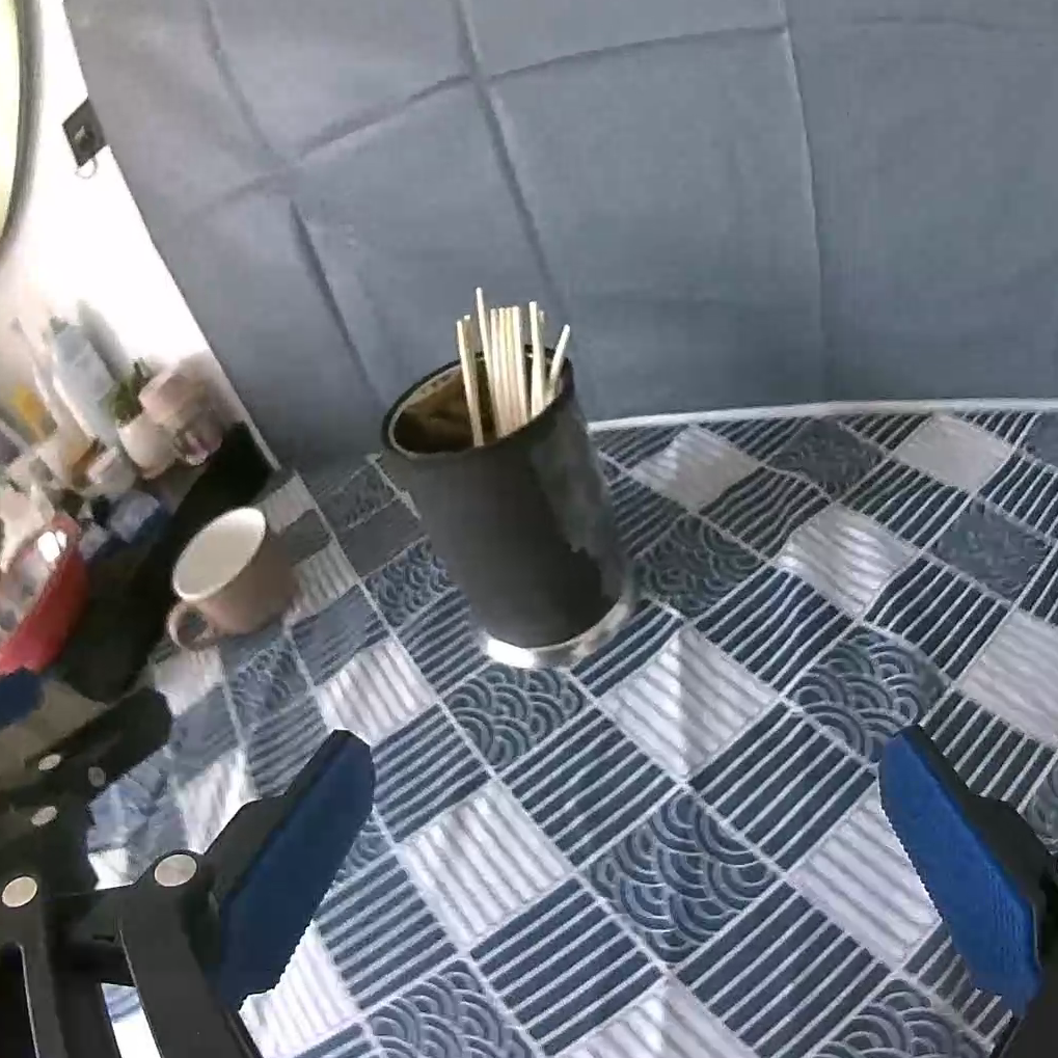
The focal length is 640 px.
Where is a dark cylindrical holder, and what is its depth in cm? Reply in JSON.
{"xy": [518, 511], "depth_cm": 31.8}
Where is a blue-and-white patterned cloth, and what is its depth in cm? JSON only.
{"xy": [628, 951], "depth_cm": 26.7}
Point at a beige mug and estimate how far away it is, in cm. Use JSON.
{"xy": [236, 576], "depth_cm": 42.7}
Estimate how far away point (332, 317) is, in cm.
50.5
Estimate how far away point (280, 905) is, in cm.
7.4
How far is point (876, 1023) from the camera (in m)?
0.21
